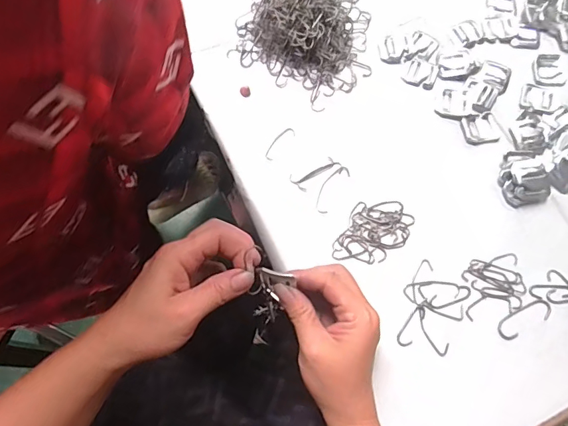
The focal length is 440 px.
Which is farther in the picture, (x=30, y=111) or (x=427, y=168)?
(x=427, y=168)

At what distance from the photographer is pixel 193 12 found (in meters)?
0.481

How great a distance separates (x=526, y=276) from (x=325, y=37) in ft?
0.975

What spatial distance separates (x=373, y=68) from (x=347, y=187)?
139 millimetres

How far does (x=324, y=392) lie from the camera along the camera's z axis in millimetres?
318

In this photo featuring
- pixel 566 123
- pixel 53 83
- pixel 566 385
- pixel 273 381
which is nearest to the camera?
pixel 53 83

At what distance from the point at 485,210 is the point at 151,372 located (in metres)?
0.371

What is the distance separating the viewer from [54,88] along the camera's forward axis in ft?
0.604

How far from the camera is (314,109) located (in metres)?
0.449

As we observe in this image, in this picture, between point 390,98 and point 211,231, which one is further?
point 390,98

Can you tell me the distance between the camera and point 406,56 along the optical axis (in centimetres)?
46.8

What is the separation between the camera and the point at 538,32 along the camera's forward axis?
19.07 inches

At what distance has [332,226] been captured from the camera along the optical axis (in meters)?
0.411

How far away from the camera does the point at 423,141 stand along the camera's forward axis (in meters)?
0.439

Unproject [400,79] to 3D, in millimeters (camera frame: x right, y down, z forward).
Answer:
(122, -139, 462)

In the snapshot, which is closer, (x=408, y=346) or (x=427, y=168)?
(x=408, y=346)

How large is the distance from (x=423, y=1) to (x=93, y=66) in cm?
42.4

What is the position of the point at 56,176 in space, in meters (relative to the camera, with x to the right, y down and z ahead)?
(-0.120, -0.019, 0.228)

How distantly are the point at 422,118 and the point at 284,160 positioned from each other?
14.8cm

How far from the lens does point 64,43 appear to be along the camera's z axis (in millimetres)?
175

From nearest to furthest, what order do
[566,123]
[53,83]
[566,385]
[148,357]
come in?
[53,83] < [148,357] < [566,385] < [566,123]

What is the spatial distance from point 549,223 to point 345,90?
231 millimetres

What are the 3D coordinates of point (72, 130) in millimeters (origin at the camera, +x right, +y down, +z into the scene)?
(-102, -40, 210)
